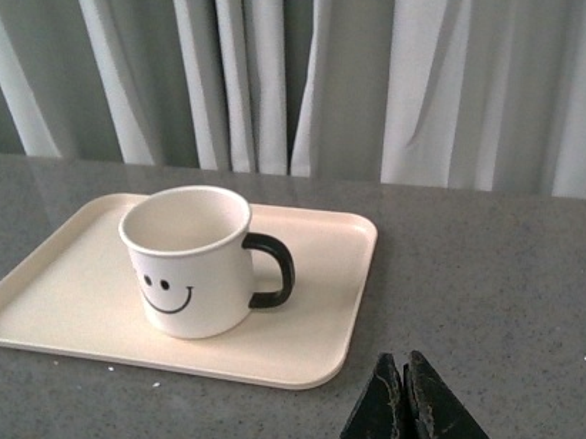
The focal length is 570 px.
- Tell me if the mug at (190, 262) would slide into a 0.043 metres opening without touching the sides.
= no
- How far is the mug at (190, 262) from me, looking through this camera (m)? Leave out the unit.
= 0.386
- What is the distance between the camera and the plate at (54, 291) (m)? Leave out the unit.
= 0.486
